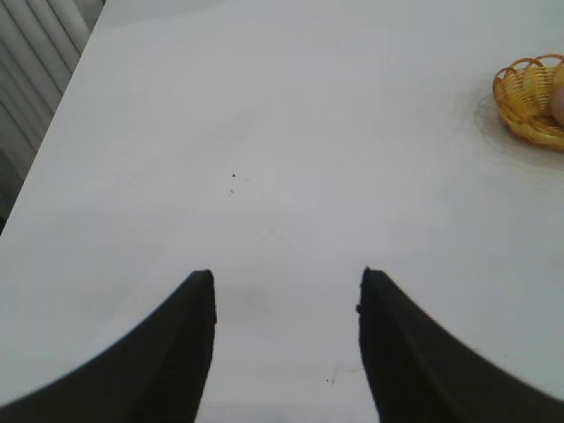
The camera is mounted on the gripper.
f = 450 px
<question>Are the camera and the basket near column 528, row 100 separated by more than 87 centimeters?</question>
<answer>no</answer>
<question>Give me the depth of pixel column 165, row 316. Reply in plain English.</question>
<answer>Along the camera's viewing axis, pixel column 165, row 316 is 9.4 centimeters out.</answer>
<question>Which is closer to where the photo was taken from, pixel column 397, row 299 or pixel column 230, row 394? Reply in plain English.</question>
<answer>Checking pixel column 397, row 299 against pixel column 230, row 394, the one with less depth is pixel column 397, row 299.</answer>
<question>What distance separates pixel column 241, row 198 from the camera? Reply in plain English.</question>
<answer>The z-distance from the camera to pixel column 241, row 198 is 41.5 centimeters.</answer>
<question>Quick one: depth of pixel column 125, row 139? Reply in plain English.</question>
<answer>Seen from the camera, pixel column 125, row 139 lies at a depth of 47.1 centimeters.</answer>
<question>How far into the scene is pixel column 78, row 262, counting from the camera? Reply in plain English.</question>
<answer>The distance from the camera to pixel column 78, row 262 is 38.8 centimeters.</answer>
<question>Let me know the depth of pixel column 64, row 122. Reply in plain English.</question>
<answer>Pixel column 64, row 122 has a depth from the camera of 49.3 centimeters.</answer>
